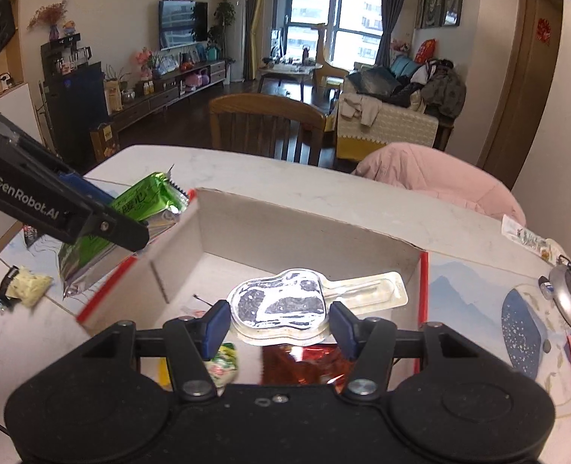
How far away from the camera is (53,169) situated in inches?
5.68

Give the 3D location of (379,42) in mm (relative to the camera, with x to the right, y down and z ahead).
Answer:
(1539, -3106, 3654)

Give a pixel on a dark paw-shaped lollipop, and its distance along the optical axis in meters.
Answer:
[283,305], 0.141 meters

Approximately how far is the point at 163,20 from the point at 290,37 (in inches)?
90.29

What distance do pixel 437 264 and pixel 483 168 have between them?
1.942m

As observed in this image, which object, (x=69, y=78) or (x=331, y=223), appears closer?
(x=331, y=223)

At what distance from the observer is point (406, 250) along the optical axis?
0.915 feet

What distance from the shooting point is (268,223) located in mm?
323

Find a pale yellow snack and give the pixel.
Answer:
(27, 286)

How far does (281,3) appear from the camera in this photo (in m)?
3.605

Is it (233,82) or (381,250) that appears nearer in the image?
(381,250)

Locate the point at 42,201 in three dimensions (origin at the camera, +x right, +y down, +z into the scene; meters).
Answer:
(-0.092, -0.013, 0.076)

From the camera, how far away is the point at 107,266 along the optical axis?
160 mm

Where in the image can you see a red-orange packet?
[306,362]

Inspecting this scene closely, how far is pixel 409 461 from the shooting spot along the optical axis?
33 millimetres

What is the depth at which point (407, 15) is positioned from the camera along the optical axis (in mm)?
3043

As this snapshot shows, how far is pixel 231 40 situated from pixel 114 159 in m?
4.315

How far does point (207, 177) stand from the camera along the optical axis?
1.784 ft

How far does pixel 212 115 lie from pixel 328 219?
0.857 m

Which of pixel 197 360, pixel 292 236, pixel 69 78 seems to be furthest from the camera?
pixel 69 78
